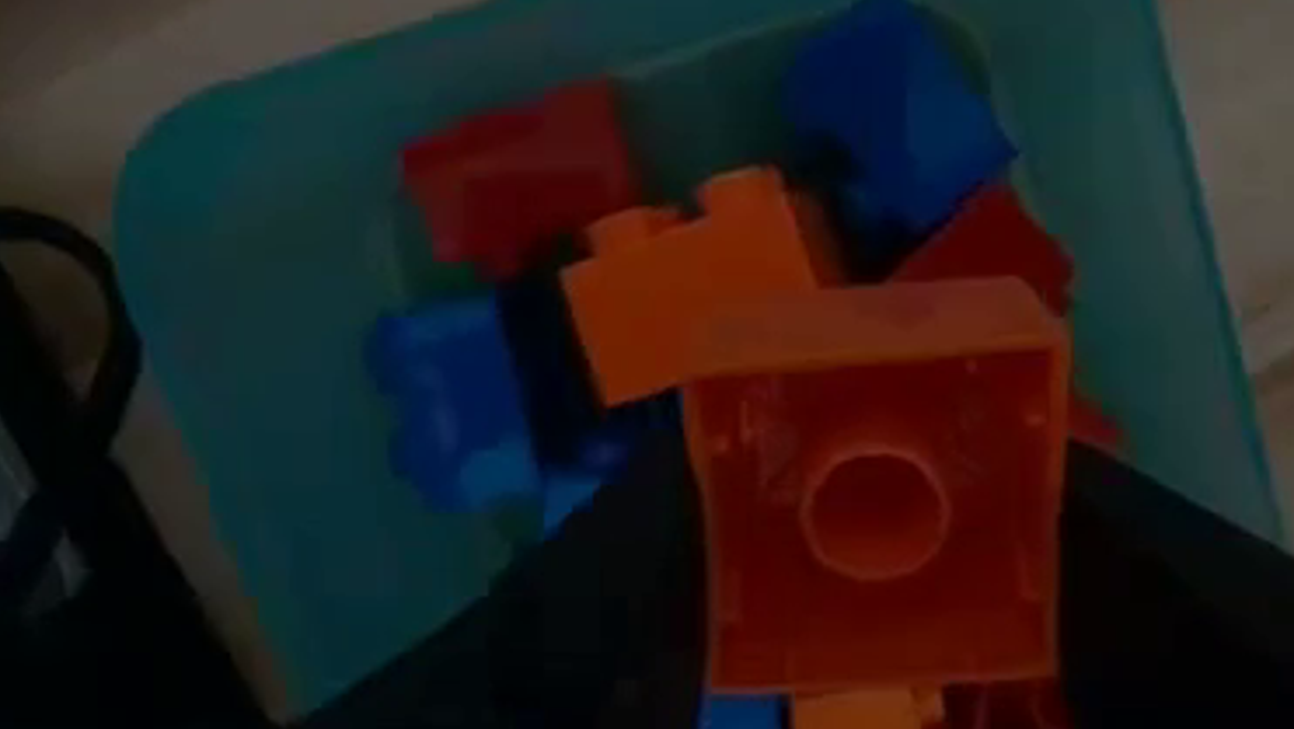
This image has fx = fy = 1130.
1. What width must the gripper clear to close on the red block at pixel (524, 172)? No need to be exact. Spell it out.
two centimetres
2. The small orange block at pixel (856, 727) is how far from the camera? No need to be exact. Spell it out.
eighteen centimetres
3. Please tell me how long the red block at pixel (524, 172) is. No need to be exact. Spell it out.
three centimetres
